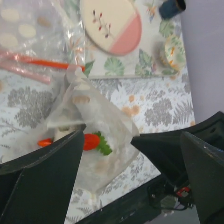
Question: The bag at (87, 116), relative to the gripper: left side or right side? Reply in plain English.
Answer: I'm going with left.

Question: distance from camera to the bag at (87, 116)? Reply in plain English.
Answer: I'd estimate 312 mm.

